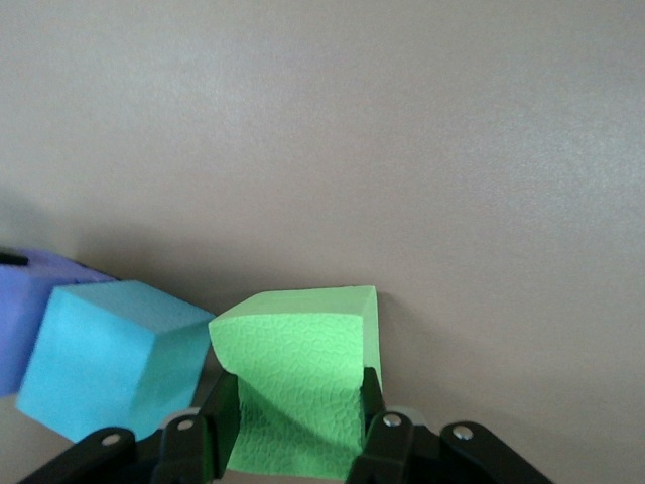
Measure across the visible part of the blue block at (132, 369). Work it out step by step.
True size: about 8.2 cm
Opposite edges: (37, 339), (193, 389)
Apparent size = sqrt((193 - 37)^2 + (389 - 339)^2) = 164 px
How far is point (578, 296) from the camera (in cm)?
17.9
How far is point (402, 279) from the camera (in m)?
0.198
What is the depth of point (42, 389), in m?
0.178
